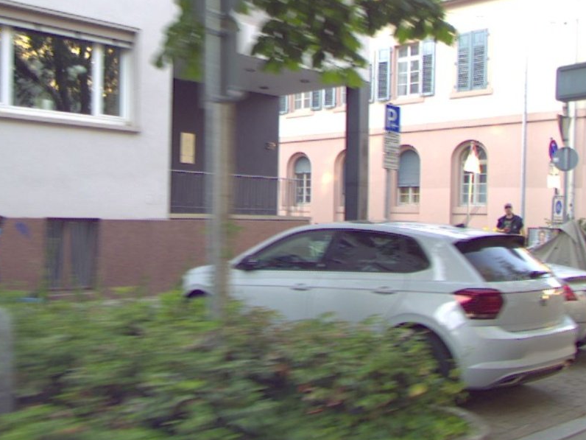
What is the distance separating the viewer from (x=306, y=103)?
31393 millimetres

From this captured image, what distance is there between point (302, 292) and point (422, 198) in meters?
21.4

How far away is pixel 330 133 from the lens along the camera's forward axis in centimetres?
3017

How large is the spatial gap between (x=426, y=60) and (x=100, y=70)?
66.3ft

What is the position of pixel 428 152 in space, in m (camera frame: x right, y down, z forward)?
(4.61, -2.30, 27.47)

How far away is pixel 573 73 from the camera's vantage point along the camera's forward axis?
11672 millimetres

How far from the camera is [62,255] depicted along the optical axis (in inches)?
400

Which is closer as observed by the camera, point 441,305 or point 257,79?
point 441,305

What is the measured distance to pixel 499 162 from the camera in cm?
2589

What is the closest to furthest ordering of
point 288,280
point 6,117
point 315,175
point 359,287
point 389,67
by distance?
point 359,287
point 288,280
point 6,117
point 389,67
point 315,175

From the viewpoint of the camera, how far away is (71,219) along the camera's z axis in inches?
404

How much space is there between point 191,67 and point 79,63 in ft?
8.04

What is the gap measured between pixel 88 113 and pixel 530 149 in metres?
17.8

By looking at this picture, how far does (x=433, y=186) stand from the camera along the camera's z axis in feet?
89.7

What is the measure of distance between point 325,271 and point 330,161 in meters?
23.5

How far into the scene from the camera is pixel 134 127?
36.0ft

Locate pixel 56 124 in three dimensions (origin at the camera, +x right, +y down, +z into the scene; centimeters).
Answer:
(-332, -131, 993)

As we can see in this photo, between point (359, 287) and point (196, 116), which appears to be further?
point (196, 116)

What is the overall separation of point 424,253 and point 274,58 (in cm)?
206

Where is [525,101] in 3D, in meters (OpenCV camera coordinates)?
(7.16, -3.63, 25.36)

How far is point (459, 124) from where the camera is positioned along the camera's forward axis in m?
26.7

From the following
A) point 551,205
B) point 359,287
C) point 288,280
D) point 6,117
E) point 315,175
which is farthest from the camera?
point 315,175

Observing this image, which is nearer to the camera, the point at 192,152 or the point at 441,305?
the point at 441,305
